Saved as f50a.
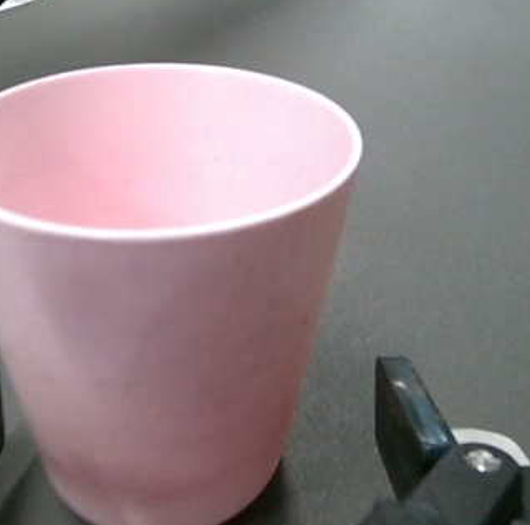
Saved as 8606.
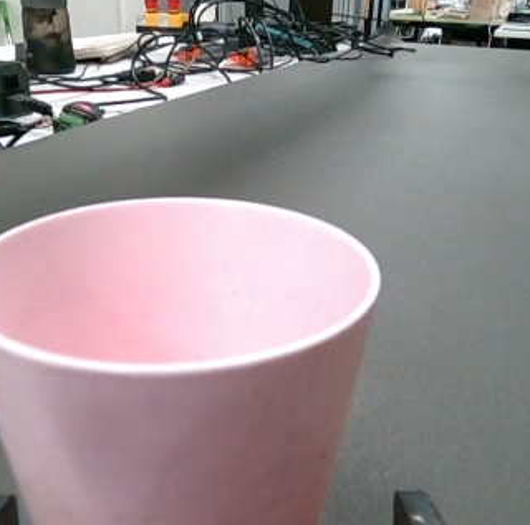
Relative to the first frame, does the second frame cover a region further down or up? up
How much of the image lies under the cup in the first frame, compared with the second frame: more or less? more
